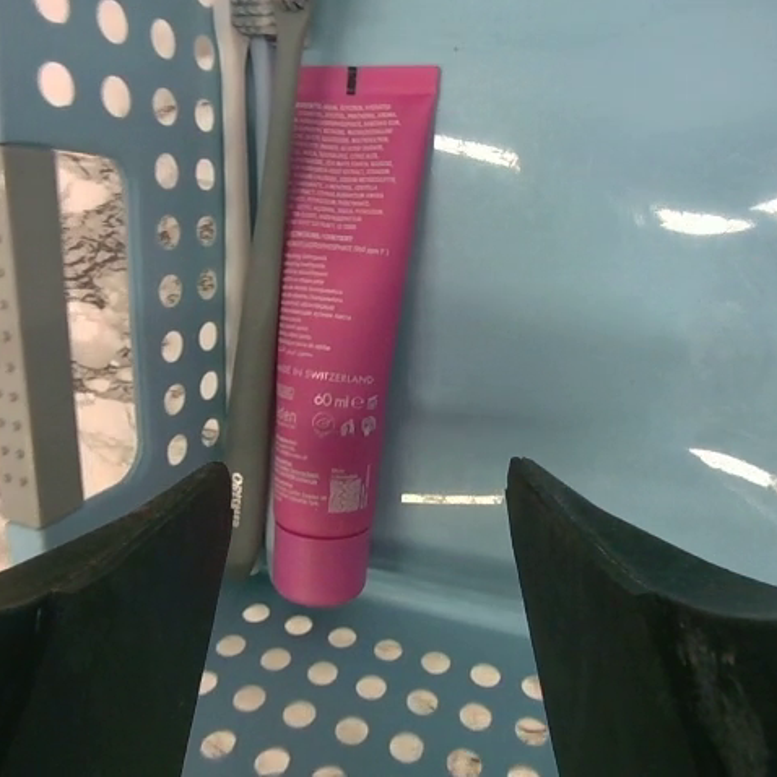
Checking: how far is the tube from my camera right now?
16.7 centimetres, roughly.
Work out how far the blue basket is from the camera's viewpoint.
The depth is 18.2 centimetres.
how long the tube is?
Somewhere around 14.9 centimetres.
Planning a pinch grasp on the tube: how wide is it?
Looks like 3.2 centimetres.
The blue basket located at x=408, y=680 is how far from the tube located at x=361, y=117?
Around 15.6 centimetres, point to point.
